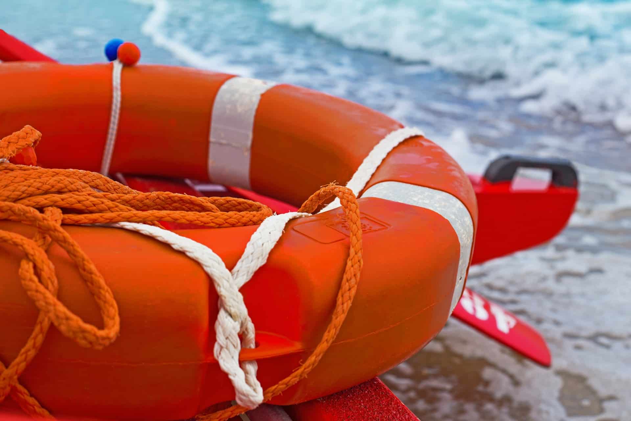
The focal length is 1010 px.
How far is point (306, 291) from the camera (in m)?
0.897
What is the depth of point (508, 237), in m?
1.538
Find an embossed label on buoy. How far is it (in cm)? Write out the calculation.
Pixel: (338, 228)
Opposite edges: (294, 230), (386, 225)
Span in pixels = √((386 - 294)² + (230 - 225)²) = 92 px
True span ≈ 8.6 cm
Distance from the camera = focal length · true span / span in pixels = 1010 · 8.6 / 92 = 94.4 cm
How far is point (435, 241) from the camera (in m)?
0.975
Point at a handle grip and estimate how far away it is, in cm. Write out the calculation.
Pixel: (517, 161)
Opposite edges: (488, 166), (575, 171)
Span in pixels = √((575 - 488)² + (171 - 166)²) = 87 px
True span ≈ 12.9 cm
Distance from the camera = focal length · true span / span in pixels = 1010 · 12.9 / 87 = 149.8 cm
